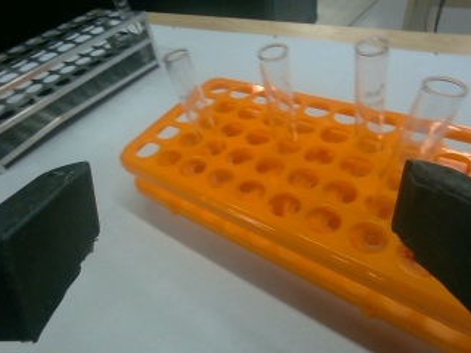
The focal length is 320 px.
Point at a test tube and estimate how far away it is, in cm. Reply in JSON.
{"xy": [373, 47], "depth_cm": 14.8}
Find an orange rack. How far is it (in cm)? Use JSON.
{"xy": [287, 202], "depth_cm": 18.0}
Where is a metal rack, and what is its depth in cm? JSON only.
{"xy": [5, 102], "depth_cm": 32.2}
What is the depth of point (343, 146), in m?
0.200
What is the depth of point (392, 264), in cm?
14.1
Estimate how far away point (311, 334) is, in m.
0.171
